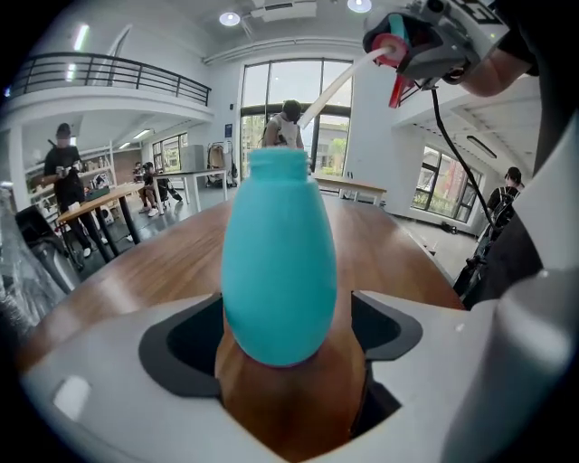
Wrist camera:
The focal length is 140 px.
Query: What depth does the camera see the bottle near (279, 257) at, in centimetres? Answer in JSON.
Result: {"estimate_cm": 7}
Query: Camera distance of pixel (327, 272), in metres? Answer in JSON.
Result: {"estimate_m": 0.08}
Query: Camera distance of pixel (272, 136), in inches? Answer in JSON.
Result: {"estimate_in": 50}
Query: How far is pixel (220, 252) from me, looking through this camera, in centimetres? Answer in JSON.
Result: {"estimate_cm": 20}
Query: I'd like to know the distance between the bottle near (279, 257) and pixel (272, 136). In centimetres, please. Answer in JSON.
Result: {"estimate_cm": 157}
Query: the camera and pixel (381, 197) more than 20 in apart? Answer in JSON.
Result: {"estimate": true}
